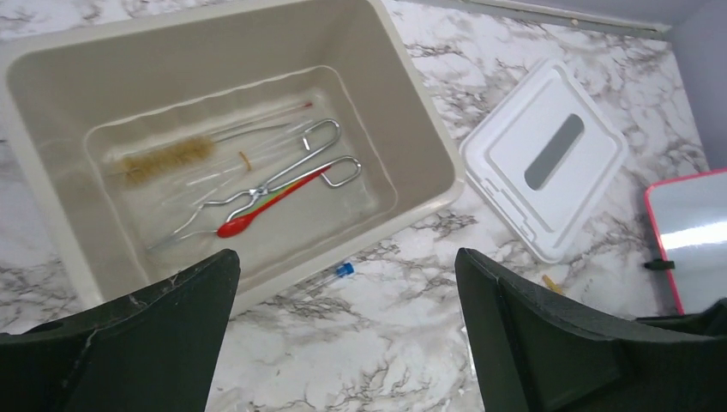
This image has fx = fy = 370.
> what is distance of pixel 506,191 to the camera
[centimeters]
~50.2 cm
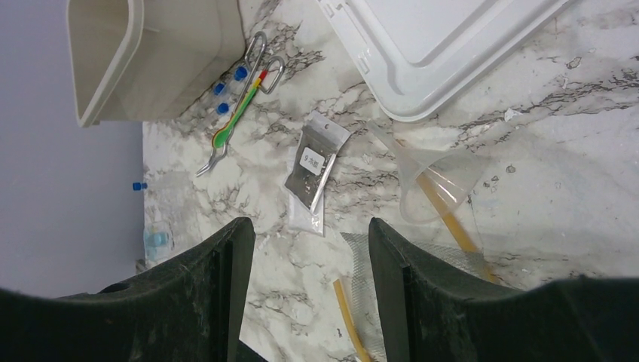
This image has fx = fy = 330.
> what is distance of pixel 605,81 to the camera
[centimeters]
~18.6 cm
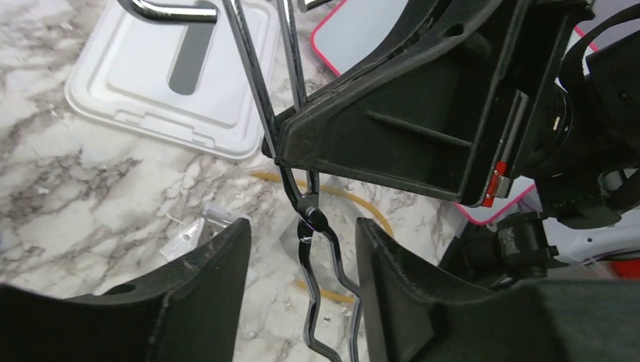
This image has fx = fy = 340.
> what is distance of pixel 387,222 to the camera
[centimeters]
~50.3 cm
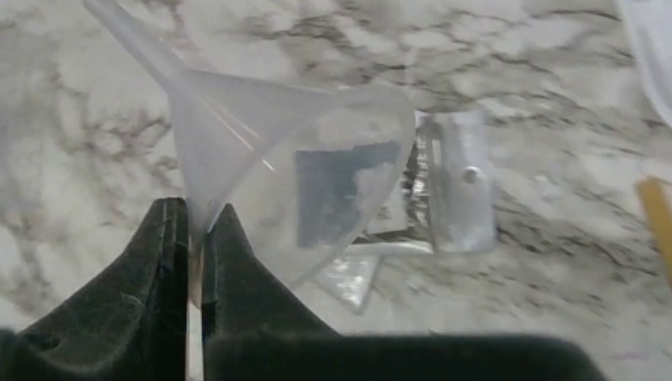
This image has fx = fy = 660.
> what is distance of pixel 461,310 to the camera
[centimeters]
~28.9 cm
